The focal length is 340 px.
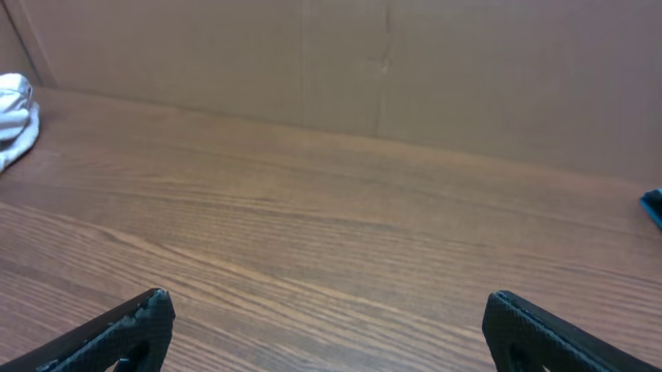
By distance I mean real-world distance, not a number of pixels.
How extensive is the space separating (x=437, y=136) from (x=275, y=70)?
320 millimetres

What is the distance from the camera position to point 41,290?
306 mm

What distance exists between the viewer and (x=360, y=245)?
376mm

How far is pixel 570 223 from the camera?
1.395ft

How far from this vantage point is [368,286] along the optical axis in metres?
0.325

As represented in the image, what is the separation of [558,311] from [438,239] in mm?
130

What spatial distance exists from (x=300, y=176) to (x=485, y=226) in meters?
0.260

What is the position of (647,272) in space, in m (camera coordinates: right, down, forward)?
(0.341, 0.094, 0.355)

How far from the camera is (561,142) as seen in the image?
1.762ft

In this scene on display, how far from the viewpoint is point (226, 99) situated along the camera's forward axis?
694 mm

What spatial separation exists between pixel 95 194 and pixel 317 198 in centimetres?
29.3

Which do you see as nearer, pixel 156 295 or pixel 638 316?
pixel 156 295

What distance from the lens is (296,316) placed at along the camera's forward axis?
0.293 meters

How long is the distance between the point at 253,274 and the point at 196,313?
6.4 centimetres

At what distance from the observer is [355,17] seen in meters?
0.539

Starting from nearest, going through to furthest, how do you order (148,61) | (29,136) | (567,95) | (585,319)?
(585,319) < (567,95) < (29,136) < (148,61)

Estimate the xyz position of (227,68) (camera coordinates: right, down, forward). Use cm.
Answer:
(-19.8, -22.8, 65.7)

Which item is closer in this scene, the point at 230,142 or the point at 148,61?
the point at 230,142

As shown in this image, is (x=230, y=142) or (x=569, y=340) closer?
(x=569, y=340)

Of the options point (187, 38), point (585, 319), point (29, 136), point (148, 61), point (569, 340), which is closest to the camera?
point (569, 340)

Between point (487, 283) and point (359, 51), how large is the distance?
0.411 meters

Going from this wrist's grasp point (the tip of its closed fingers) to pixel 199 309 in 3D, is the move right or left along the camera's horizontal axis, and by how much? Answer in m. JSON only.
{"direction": "left", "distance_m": 0.114}

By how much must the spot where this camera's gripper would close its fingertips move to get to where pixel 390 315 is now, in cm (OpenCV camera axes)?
(5.6, 8.2, 20.3)

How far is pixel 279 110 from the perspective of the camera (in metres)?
0.666

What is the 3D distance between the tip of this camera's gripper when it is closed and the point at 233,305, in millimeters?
234

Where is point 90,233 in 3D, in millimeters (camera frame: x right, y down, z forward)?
(-268, 55, 376)

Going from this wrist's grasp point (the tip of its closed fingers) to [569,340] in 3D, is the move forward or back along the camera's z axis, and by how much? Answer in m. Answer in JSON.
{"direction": "back", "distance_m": 0.031}
